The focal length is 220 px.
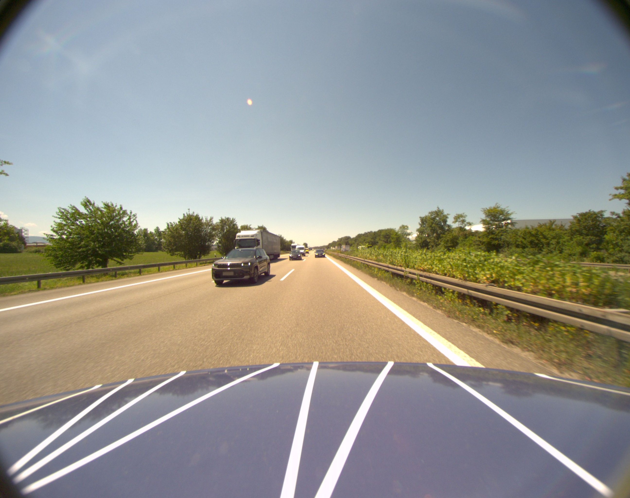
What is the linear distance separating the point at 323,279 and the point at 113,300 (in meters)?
8.62

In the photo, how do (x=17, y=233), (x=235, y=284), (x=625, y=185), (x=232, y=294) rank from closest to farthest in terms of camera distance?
(x=232, y=294)
(x=235, y=284)
(x=17, y=233)
(x=625, y=185)

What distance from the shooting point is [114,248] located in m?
18.8

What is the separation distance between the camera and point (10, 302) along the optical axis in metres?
8.29

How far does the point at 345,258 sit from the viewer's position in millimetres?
27011

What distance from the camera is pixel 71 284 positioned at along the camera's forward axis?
13.7 m

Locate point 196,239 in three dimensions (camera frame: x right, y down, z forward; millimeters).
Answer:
(-16723, -1647, 31043)

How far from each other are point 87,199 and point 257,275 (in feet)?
65.0

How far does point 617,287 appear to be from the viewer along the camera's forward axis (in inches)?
135

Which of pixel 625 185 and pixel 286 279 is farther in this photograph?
pixel 625 185

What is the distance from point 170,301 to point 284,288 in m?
4.09

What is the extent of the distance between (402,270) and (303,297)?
4085 millimetres

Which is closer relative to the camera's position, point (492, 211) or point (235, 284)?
point (235, 284)

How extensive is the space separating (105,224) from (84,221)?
1417mm

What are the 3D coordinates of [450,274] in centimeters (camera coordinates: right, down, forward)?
(341, 59, 564)

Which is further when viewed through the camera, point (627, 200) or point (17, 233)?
point (627, 200)

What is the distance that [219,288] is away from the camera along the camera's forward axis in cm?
986

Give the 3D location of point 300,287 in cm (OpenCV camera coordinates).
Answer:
(-67, 154, 959)

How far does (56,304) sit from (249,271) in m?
6.48

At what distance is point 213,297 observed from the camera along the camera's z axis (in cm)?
808

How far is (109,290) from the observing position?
10261 millimetres

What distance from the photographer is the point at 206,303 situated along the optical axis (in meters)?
7.11

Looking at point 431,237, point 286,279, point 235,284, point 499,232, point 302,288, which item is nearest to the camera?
point 302,288
